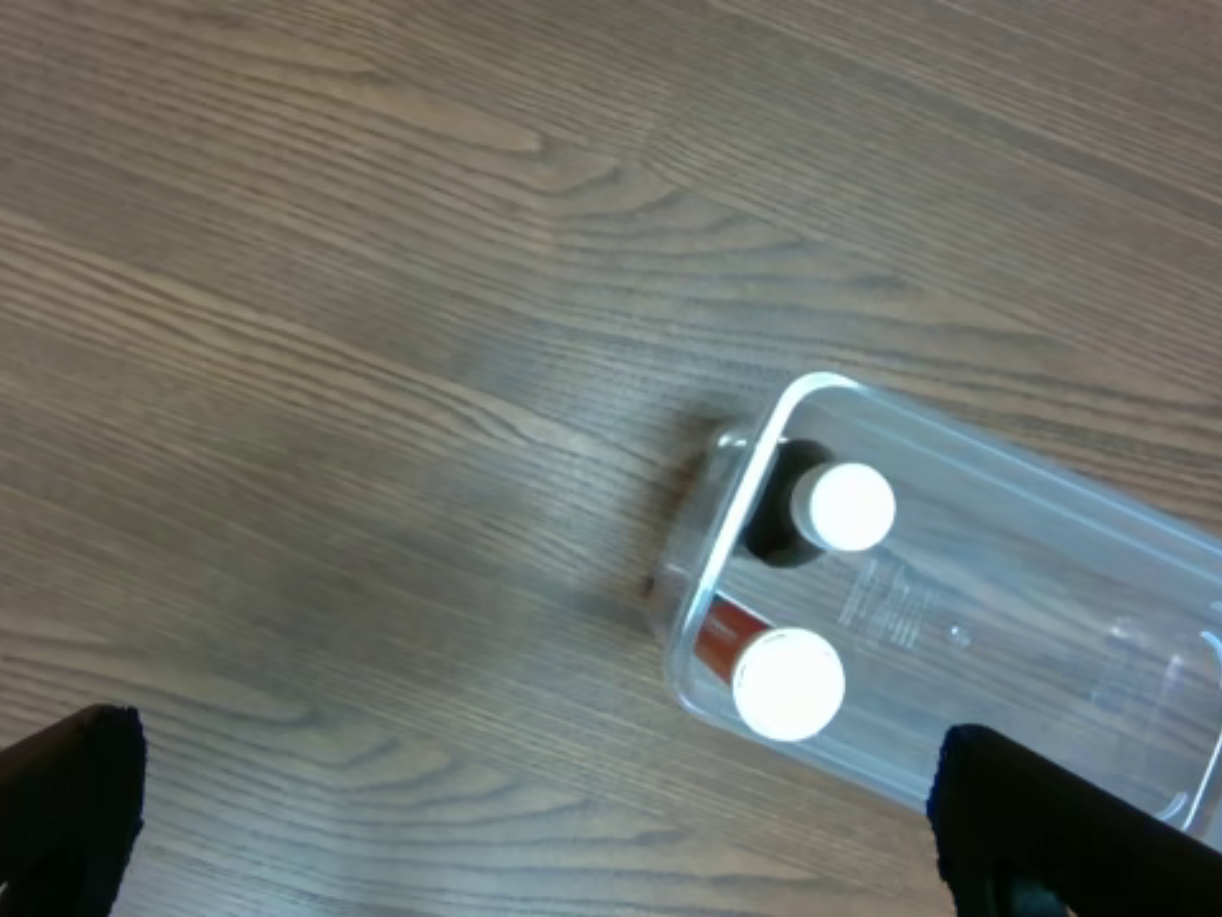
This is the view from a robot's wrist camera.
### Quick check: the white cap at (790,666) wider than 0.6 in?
yes

